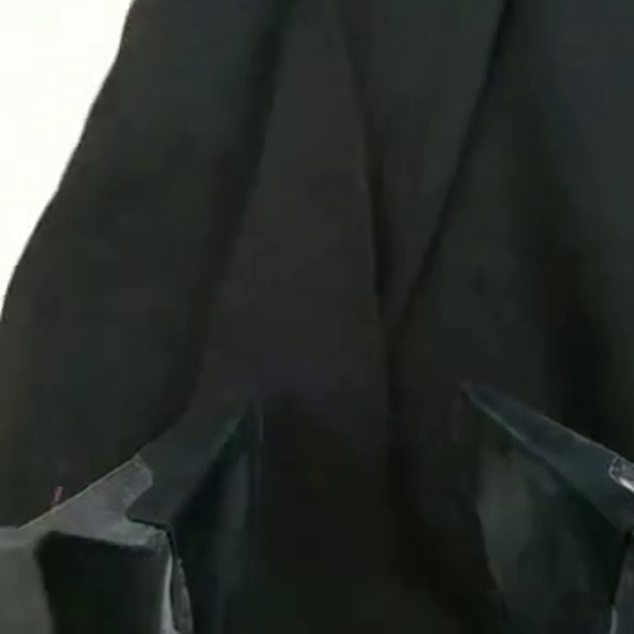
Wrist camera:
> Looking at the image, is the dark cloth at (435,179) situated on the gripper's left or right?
For the dark cloth at (435,179), it's right.
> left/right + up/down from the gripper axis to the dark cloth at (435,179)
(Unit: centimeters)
Go 2.2 centimeters to the right and 3.6 centimeters up.
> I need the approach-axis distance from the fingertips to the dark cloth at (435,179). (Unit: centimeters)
About 4.6 centimeters.
